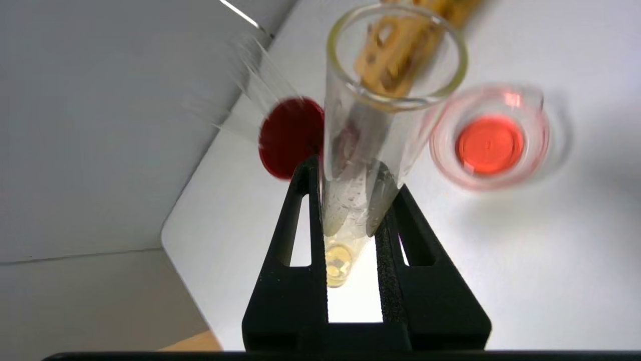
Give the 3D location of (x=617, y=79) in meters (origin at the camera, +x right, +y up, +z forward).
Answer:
(0.242, 0.079, 0.258)

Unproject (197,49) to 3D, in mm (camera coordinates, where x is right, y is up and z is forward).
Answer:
(-151, 162, 405)

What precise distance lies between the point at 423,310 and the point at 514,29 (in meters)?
0.329

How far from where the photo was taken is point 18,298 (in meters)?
0.445

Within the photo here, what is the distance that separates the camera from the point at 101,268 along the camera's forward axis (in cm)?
52.1

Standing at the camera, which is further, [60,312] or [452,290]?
[60,312]

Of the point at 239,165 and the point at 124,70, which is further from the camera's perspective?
the point at 239,165

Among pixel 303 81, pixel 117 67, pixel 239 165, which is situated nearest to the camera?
pixel 117 67

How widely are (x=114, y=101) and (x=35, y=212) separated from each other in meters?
0.171

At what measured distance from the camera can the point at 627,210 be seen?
24.7cm

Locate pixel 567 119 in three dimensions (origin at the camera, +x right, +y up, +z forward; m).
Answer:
(0.213, 0.050, 0.273)

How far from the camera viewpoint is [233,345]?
44.5 centimetres

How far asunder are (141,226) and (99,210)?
85 millimetres

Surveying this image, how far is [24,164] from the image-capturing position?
1.148 feet

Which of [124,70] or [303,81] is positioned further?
[303,81]

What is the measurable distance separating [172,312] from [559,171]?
81.2 centimetres

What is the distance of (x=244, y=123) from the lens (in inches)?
19.02

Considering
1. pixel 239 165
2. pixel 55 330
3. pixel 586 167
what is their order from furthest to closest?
pixel 55 330 > pixel 239 165 > pixel 586 167

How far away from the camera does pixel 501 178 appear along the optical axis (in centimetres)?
29.5

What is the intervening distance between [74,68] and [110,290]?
40.9 centimetres

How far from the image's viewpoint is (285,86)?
1.468 ft

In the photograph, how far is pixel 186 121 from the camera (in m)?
0.460

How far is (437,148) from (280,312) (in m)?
0.294
